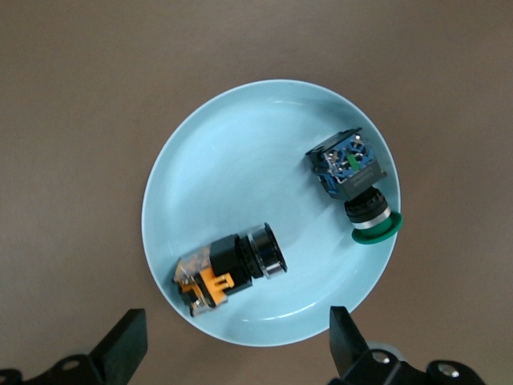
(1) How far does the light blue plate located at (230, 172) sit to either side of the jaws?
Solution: Left 0.9 cm.
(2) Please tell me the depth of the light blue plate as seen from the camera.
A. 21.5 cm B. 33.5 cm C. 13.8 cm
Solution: A. 21.5 cm
